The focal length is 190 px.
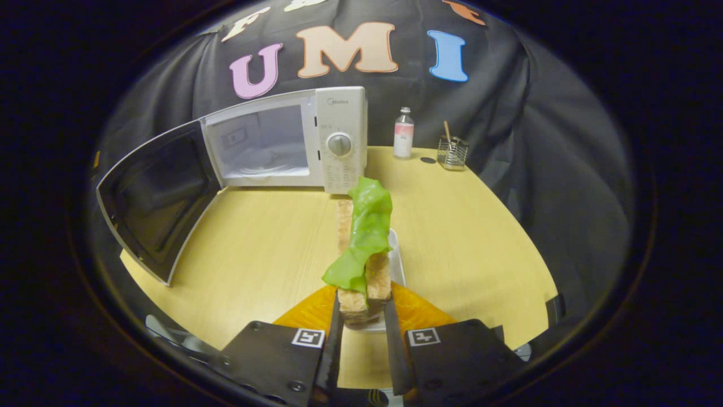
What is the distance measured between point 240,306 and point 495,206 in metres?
0.565

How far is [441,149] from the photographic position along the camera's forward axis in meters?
0.525

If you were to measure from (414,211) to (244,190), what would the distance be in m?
0.434

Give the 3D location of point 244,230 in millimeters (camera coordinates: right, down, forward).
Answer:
(-235, 52, 296)

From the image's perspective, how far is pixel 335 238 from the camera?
0.296 meters

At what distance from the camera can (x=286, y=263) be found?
249mm

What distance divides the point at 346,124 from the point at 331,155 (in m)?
0.071

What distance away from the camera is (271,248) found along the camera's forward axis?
0.889 ft

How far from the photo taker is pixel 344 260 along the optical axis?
0.114 m

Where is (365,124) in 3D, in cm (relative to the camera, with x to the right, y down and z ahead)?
(0.5, -18.8, 32.1)

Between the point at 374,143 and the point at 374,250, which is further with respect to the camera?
the point at 374,143

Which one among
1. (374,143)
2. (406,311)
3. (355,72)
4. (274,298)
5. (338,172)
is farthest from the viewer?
(374,143)

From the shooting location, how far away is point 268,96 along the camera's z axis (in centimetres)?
50.3

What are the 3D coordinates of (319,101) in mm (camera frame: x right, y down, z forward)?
(-72, -200, 244)

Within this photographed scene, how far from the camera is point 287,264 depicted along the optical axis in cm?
24.8

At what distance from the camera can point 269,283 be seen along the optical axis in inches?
8.53

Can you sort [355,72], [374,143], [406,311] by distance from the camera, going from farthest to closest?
[374,143] → [355,72] → [406,311]

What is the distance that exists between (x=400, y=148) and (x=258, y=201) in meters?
0.439

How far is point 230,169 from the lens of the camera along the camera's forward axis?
372 millimetres

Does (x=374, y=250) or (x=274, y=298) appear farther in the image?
(x=274, y=298)

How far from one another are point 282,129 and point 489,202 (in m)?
0.543

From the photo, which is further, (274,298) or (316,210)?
(316,210)

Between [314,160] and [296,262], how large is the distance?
0.233 m
